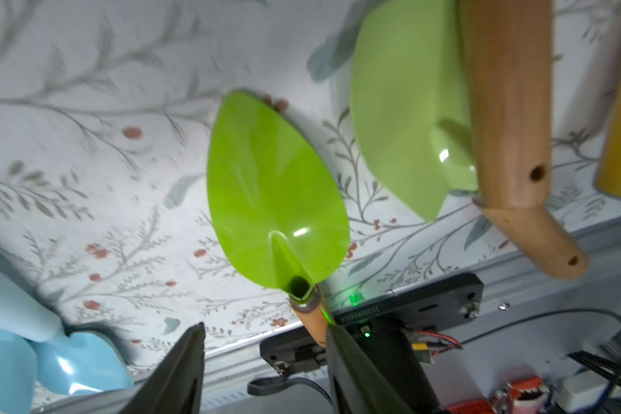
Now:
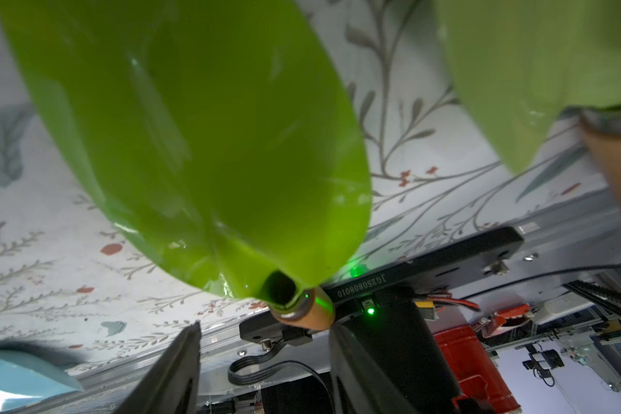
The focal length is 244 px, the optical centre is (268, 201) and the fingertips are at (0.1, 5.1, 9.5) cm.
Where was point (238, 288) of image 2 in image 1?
[274, 277]
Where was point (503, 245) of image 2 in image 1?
[467, 285]
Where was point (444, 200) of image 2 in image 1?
[408, 242]
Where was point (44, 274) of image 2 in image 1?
[155, 266]
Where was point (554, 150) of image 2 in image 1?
[470, 215]
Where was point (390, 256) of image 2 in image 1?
[379, 288]
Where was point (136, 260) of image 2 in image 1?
[210, 263]
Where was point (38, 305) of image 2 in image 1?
[137, 292]
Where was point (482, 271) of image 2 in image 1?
[460, 312]
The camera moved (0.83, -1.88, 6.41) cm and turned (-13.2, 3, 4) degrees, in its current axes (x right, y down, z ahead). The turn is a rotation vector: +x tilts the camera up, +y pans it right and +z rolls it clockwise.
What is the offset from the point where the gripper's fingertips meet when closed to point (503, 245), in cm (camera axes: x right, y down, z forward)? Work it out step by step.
Match in image 1: (467, 285)
Lens distortion: small
With the camera's turn undone = (467, 285) rotated by (13.2, -3, -4) degrees = (442, 212)
Disparity in x = 442 − 503 = -61 px
Pixels from centre = 442 − 268 = 174 px
Depth = (focal length × move right − pixels from centre × move ahead) / disparity = (244 × 0.83 − 174 × 6.41) / (-61) = (202.52 − 1115.34) / (-61) = -912.82 / (-61) = 15.0 cm
Right of the camera ≈ 14.5 cm
Down from the camera ≈ 2.5 cm
From the fingertips = (right, down, depth) − fingertips = (14.5, 2.5, 15.0) − (0.1, 5.1, 9.5) = (14.4, -2.6, 5.5) cm
Between the fingers? no
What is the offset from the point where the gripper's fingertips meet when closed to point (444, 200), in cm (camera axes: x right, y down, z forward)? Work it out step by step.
Match in image 1: (408, 242)
Lens distortion: small
With the camera's turn undone = (408, 242) rotated by (13.2, -3, -4) degrees = (391, 176)
Disparity in x = 391 − 444 = -53 px
Pixels from centre = 391 − 268 = 123 px
Depth = (focal length × move right − pixels from centre × move ahead) / disparity = (244 × 0.83 − 123 × 6.41) / (-53) = (202.52 − 788.43) / (-53) = -585.91 / (-53) = 11.1 cm
Right of the camera = (x − centre x) × depth / focal length = (444 − 268) × 11.1 / 244 = 8.0 cm
Down from the camera = (y − centre y) × depth / focal length = (200 − 201) × 11.1 / 244 = 0.0 cm
From the fingertips = (right, down, depth) − fingertips = (8.0, 0.0, 11.1) − (0.1, 5.1, 9.5) = (7.9, -5.1, 1.6) cm
Between the fingers? no
